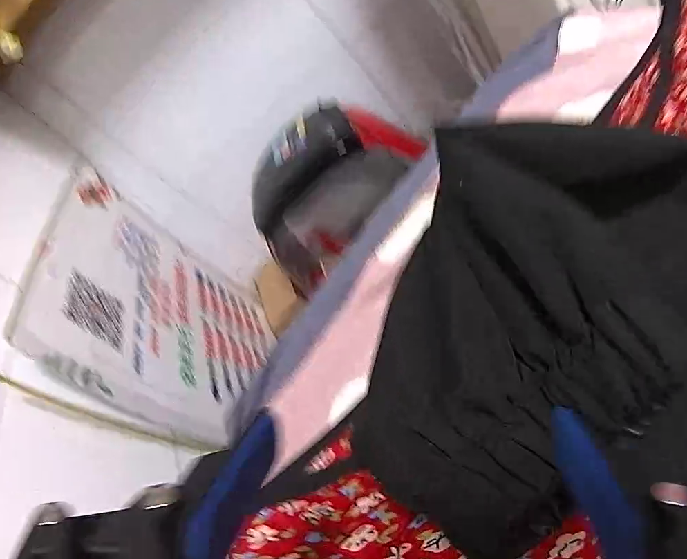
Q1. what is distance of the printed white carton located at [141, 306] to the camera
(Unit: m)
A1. 0.772 metres

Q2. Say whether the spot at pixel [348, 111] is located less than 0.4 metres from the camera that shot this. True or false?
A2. false

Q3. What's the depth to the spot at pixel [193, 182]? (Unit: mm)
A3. 1085 millimetres

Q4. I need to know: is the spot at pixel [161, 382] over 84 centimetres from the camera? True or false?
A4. false

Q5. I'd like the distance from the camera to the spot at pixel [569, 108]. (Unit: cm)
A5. 32.2 centimetres

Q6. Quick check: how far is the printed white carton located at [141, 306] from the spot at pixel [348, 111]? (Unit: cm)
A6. 64.8 centimetres

